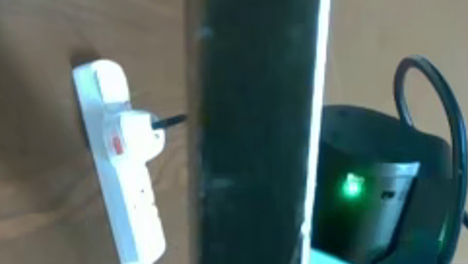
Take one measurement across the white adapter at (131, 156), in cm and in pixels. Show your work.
Actual size: about 20.5 cm
Endpoints: (106, 60), (157, 257)
Apparent size = sqrt((157 - 106)^2 + (257 - 60)^2) = 203 px
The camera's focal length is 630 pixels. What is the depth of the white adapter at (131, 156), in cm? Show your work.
Depth = focal length * actual size / apparent size = 630 * 20.5 / 203 = 63.6 cm
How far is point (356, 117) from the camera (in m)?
0.276
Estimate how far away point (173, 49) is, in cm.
84.4
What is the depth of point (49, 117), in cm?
56.6
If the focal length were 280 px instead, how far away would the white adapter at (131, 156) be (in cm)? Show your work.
Depth = focal length * actual size / apparent size = 280 * 20.5 / 203 = 28.3 cm
